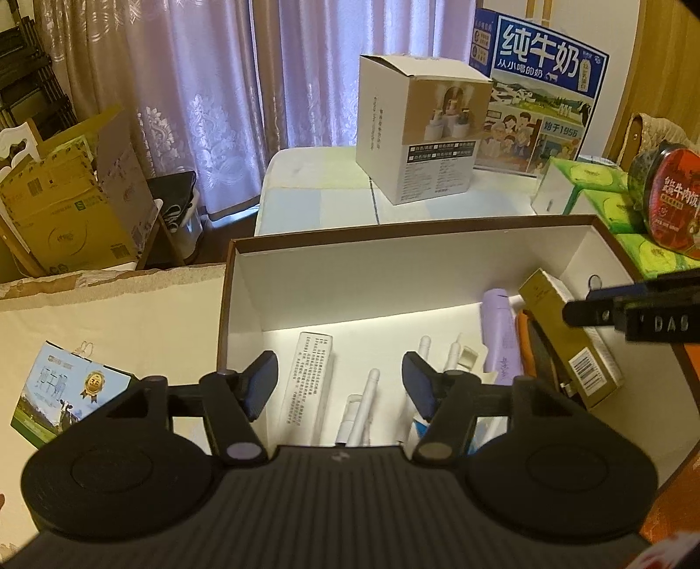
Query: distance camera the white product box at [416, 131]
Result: approximately 0.36 meters
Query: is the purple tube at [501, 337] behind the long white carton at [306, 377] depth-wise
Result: yes
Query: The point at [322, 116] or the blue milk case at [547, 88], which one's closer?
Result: the blue milk case at [547, 88]
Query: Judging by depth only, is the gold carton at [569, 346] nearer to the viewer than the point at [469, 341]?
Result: yes
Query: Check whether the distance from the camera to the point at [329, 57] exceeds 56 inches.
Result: no
